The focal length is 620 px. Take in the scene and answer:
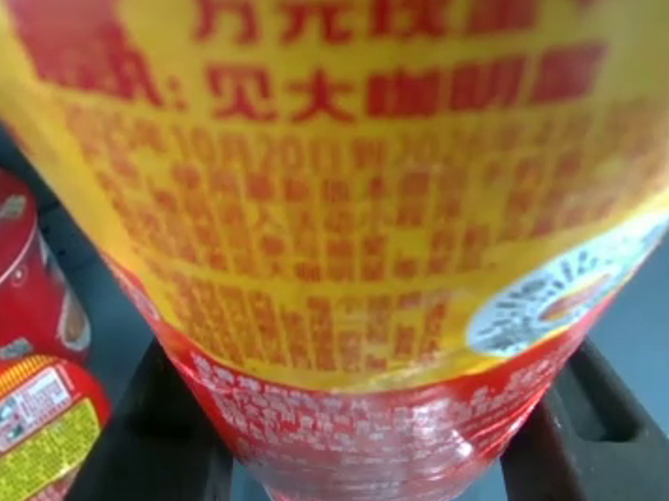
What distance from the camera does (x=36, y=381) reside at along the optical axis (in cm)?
23.2

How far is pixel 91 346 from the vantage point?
357 millimetres

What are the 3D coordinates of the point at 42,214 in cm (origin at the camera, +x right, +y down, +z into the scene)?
(-17.3, -2.1, 36.1)

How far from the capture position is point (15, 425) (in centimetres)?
22.1

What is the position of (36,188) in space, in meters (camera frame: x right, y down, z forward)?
(-0.169, -0.035, 0.346)

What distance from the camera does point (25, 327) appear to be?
0.29 metres

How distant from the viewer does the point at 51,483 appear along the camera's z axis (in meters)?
0.21

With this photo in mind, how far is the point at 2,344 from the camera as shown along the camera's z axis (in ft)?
0.95

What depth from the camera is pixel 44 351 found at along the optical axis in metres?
0.31

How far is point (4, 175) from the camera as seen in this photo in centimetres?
30.3

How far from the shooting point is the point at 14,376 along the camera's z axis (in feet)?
0.77

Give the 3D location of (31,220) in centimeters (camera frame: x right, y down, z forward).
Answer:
(-14.2, -1.4, 28.5)
